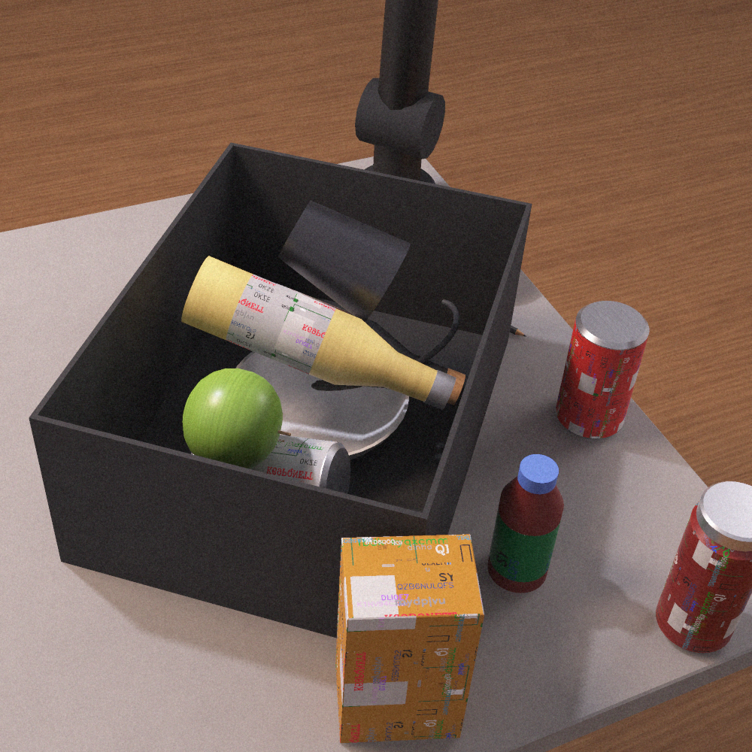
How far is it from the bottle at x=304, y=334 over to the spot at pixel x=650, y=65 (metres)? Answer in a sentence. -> The Euclidean distance from the bottle at x=304, y=334 to the spot at pixel x=650, y=65 measures 2.50 m.
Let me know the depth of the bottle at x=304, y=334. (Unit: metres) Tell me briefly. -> The bottle at x=304, y=334 sits 0.93 m from the camera.
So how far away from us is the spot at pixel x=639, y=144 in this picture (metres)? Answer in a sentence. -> The range from the camera to the spot at pixel x=639, y=144 is 2.84 m.
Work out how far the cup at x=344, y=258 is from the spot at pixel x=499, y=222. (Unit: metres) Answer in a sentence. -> The direct distance between the cup at x=344, y=258 and the spot at pixel x=499, y=222 works out to 0.19 m.
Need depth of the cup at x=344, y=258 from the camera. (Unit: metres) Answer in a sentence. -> The z-distance from the camera to the cup at x=344, y=258 is 0.97 m.
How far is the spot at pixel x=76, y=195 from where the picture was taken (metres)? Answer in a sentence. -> The spot at pixel x=76, y=195 is at a depth of 2.56 m.
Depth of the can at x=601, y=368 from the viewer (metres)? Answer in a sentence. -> Relative to the camera, the can at x=601, y=368 sits at a depth of 1.02 m.
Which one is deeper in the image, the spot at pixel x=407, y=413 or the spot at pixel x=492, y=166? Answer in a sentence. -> When the spot at pixel x=492, y=166 and the spot at pixel x=407, y=413 are compared by camera distance, the farther is the spot at pixel x=492, y=166.
